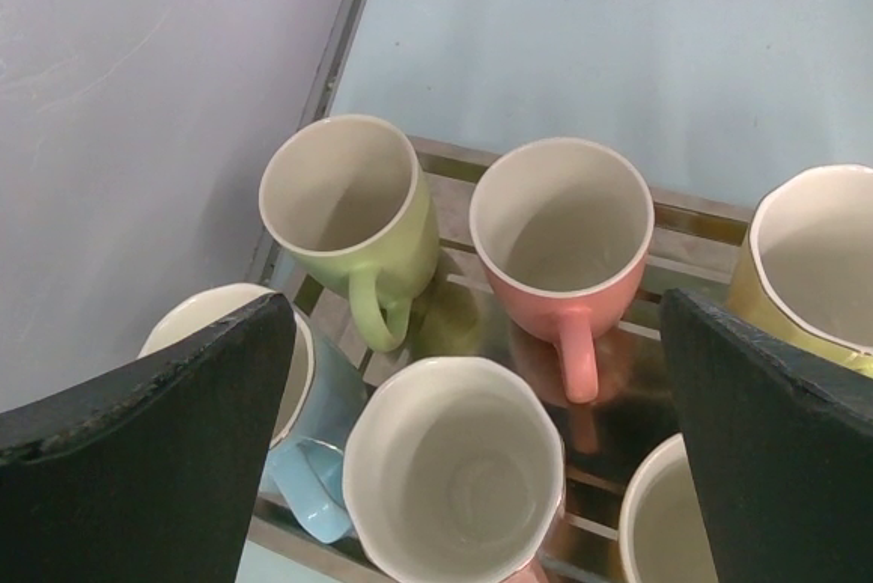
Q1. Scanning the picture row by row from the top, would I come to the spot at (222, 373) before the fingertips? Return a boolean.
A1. False

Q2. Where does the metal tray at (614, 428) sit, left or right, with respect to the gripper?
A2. Right

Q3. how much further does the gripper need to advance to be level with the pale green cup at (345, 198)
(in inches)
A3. 6.8 inches

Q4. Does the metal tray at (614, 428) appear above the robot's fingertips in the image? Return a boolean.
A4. False

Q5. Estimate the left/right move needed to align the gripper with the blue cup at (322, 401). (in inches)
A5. Left 2.5 inches

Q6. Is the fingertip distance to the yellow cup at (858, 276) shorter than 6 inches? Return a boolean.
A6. False

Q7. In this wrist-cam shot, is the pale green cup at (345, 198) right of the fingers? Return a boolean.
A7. False

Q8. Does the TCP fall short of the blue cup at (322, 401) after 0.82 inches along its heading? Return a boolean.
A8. True

